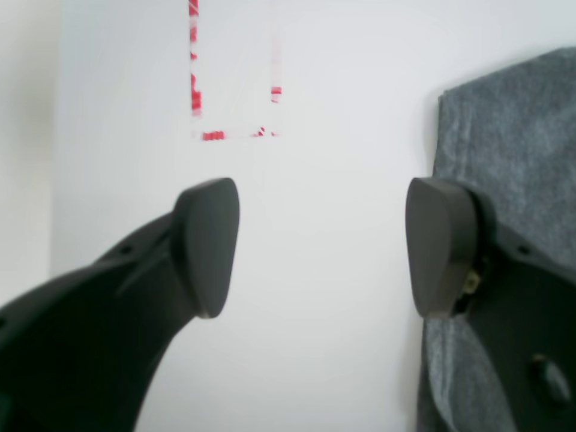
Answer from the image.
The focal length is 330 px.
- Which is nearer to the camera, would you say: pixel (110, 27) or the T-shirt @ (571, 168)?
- the T-shirt @ (571, 168)
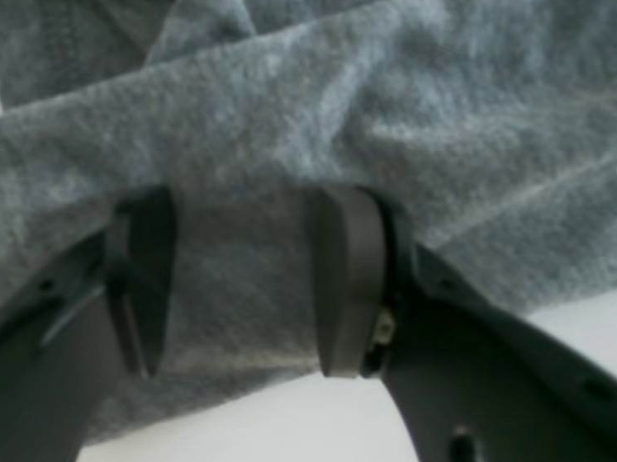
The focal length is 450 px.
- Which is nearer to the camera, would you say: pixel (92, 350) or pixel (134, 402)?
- pixel (92, 350)
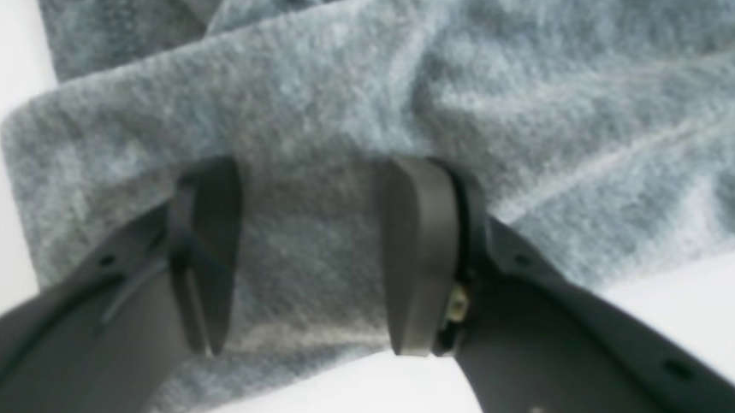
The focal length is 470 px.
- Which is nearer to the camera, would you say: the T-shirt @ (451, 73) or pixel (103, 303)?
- pixel (103, 303)
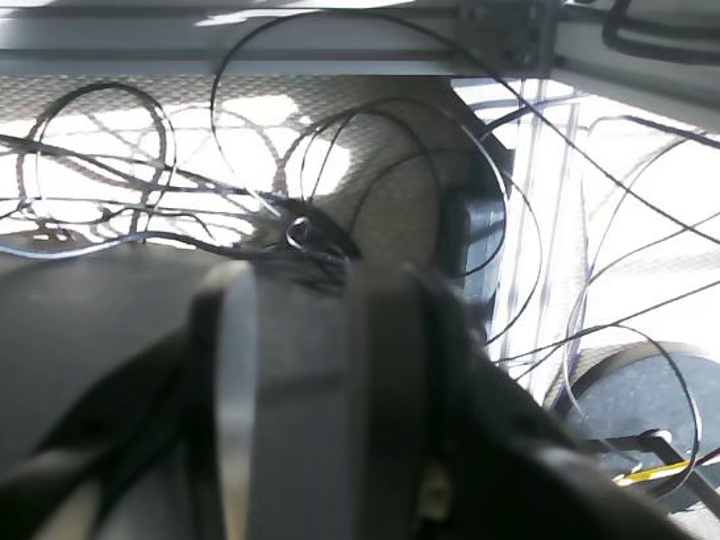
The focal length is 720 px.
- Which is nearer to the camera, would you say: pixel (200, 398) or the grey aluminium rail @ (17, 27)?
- pixel (200, 398)
